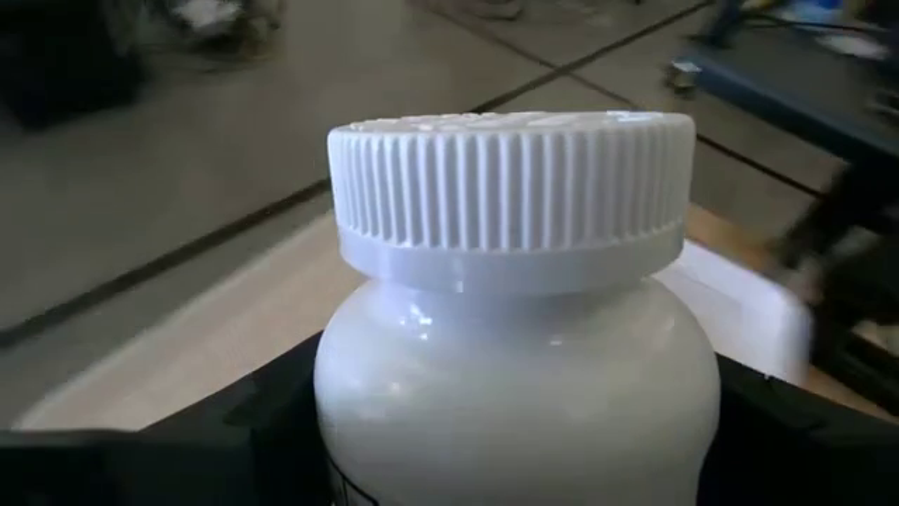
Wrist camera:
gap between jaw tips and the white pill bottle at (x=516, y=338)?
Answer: around 5.0 centimetres
